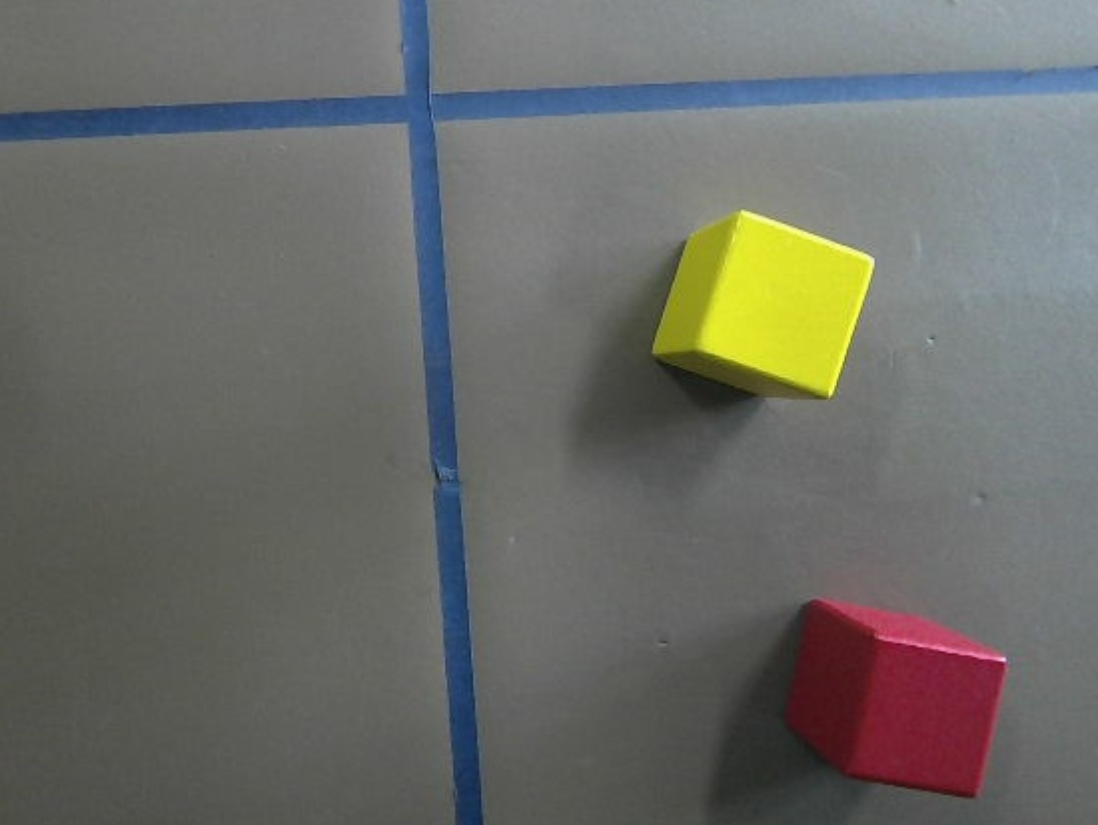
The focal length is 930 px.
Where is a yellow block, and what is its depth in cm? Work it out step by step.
Location: (767, 296)
Opposite edges: (674, 277), (851, 334)
Span in pixels = sqrt((851 - 674)**2 + (334 - 277)**2) = 186 px
Real span ~ 6.3 cm
Depth = focal length * real span / span in pixels = 930 * 6.3 / 186 = 31.5 cm
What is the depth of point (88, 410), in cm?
32.8
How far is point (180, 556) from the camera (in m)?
0.332
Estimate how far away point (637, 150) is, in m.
0.343
